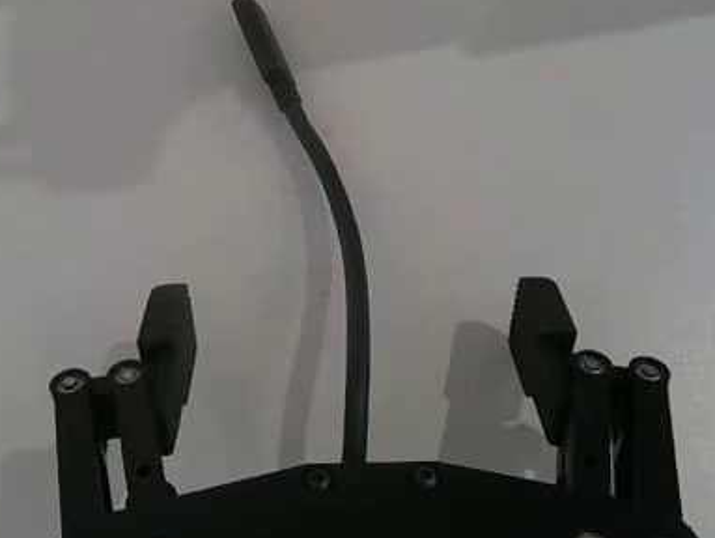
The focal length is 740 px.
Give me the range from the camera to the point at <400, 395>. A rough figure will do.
20cm
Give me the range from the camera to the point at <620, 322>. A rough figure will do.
21cm
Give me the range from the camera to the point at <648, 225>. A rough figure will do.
22cm
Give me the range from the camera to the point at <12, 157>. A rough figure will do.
24cm
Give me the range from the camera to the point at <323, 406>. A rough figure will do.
20cm
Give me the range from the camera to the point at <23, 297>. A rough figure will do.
22cm
